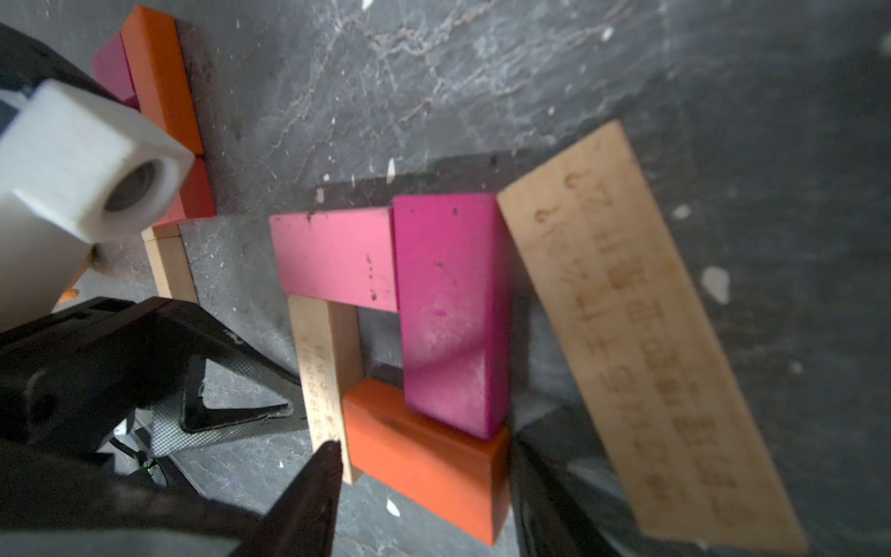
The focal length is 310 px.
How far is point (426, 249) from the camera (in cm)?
8.1
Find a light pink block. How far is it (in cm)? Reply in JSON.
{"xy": [332, 246], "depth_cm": 10.1}
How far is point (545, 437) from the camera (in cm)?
9.0
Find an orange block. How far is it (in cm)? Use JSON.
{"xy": [447, 469], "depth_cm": 9.2}
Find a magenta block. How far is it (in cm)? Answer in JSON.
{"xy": [453, 240], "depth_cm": 7.6}
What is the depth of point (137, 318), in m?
0.13
